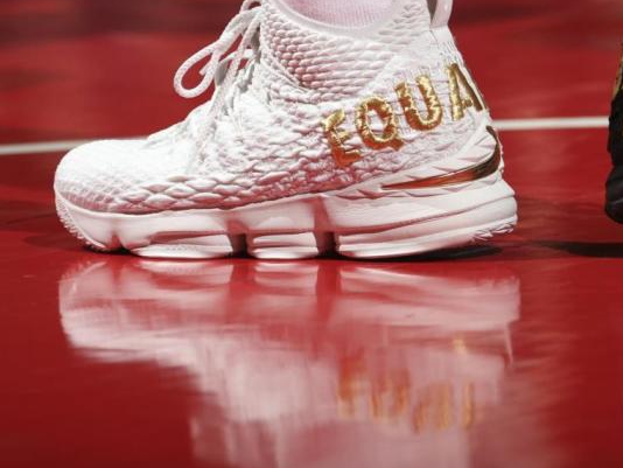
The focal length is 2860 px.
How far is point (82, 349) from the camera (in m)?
1.791
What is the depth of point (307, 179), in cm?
199.3
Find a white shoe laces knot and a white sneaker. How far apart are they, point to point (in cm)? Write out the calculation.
White shoe laces knot: pixel (223, 53), depth ≈ 206.5 cm
White sneaker: pixel (306, 141), depth ≈ 199.1 cm
Gap in the image plane ≈ 9.0 cm
Depth gap = 206.5 - 199.1 = 7.4 cm
Straight-line distance = √(gap in the image plane² + depth gap²) = √(9.0² + 7.4²) = 11.7 cm
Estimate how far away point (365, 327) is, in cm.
182.2
